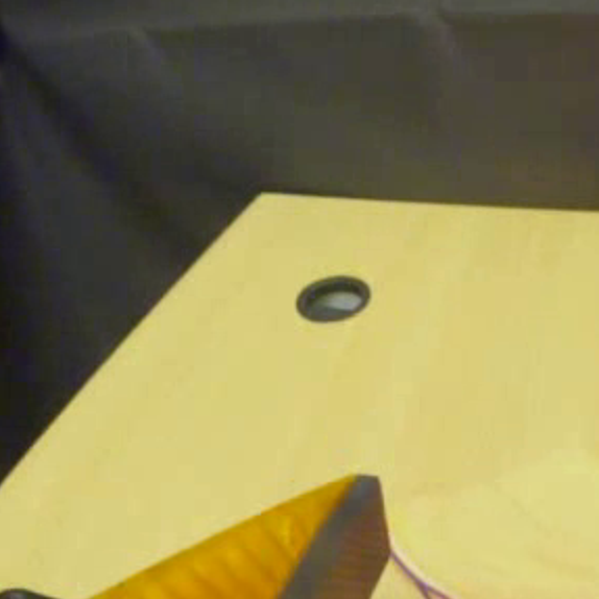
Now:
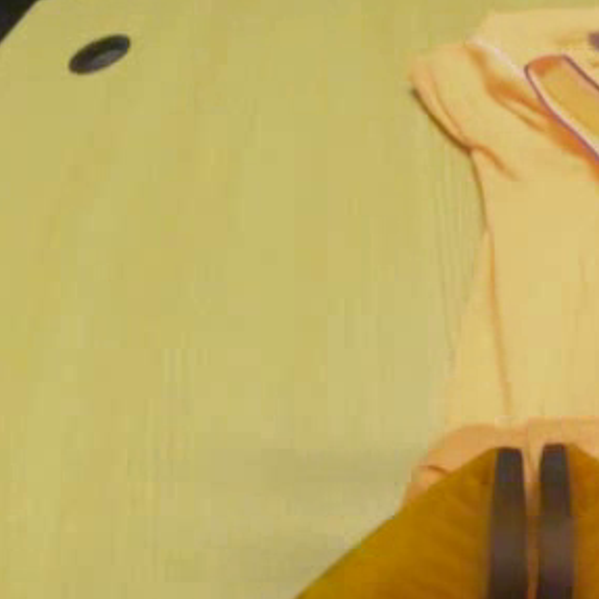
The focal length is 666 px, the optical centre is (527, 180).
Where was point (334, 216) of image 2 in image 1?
out of view
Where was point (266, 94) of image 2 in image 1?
[538, 418]
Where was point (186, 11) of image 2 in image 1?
[435, 261]
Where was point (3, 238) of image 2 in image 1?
[187, 530]
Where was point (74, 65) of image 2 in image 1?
[301, 305]
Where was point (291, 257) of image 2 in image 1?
out of view
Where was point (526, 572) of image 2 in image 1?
on the gripper
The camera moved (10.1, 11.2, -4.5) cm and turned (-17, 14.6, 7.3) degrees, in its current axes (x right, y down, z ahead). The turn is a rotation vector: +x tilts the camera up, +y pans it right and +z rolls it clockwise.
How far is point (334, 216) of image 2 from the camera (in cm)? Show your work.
Match in image 1: out of view, so can't triangulate
Depth by eye ≈ 33.5 cm
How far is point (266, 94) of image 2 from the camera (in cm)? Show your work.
Match in image 1: (538, 418)
Lens distortion: too large to triangulate
Depth by eye ≈ 42.0 cm
